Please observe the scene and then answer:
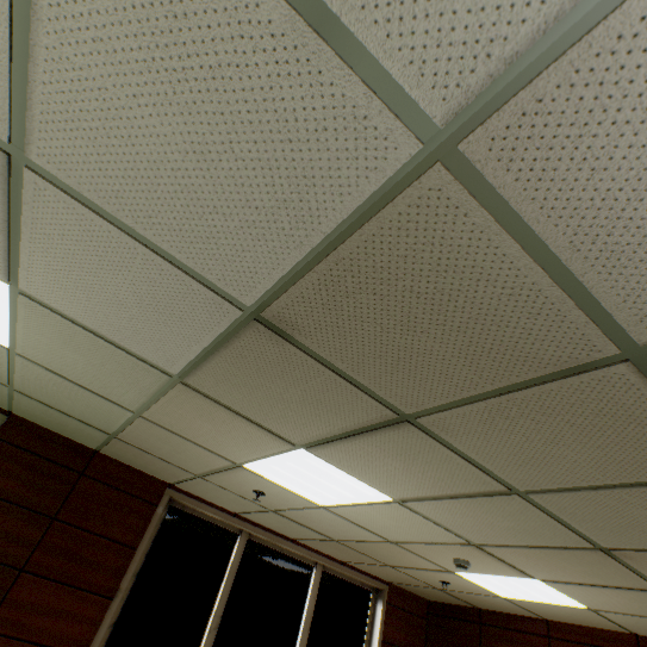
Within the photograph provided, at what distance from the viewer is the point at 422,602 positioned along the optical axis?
646 centimetres

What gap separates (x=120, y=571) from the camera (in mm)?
4098

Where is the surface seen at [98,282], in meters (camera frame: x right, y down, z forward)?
(-1.08, -0.19, 1.78)

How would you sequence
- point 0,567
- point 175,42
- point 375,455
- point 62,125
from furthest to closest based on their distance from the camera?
point 0,567 → point 375,455 → point 62,125 → point 175,42

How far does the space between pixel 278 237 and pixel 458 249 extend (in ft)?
1.91

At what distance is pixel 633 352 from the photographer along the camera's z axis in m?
1.35

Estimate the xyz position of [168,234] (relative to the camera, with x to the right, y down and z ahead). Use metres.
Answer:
(-0.59, -0.34, 1.43)

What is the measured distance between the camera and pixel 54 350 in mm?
2499

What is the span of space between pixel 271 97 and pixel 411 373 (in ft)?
3.96

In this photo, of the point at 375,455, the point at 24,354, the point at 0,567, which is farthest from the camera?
the point at 0,567

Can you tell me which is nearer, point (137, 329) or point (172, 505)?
point (137, 329)

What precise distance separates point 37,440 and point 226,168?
14.9ft

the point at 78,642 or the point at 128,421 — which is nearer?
the point at 128,421

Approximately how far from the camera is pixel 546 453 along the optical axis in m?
1.95

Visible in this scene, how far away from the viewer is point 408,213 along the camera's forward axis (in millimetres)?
1139

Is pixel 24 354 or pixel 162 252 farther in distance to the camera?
pixel 24 354

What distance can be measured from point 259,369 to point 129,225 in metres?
0.94

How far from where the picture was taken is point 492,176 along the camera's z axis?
101 centimetres

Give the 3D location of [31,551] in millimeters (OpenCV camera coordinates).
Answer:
(-3029, 2362, 3711)

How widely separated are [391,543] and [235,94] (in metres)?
4.52

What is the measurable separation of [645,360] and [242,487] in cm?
367

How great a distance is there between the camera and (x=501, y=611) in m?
5.63

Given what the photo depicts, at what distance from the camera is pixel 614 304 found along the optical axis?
3.96 ft
